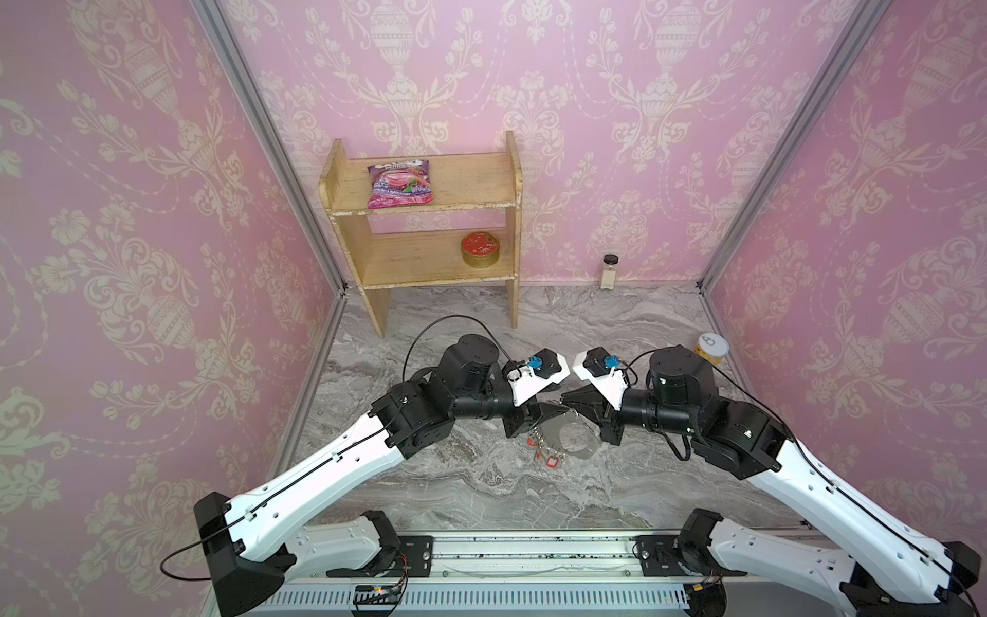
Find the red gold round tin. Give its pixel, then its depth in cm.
(479, 250), 96.5 cm
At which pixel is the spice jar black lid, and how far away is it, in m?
(609, 260), 1.173 m
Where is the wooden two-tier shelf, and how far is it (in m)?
(381, 262), 0.990 m
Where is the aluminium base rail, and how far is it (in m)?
(434, 555), 0.764 m
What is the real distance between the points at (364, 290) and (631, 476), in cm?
76.4
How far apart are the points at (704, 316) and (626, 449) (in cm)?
52.0
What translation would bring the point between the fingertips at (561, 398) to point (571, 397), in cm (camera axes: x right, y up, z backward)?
1.3, 0.6, 1.6
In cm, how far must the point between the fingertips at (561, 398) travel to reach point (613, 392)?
9.3
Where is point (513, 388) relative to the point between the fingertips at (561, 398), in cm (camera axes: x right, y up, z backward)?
-8.0, 2.8, 6.6
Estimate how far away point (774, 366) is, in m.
0.966
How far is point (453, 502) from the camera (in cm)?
81.6
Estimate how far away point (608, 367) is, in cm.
52.2
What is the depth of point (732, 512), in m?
0.800
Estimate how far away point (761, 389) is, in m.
1.008
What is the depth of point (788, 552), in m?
0.537
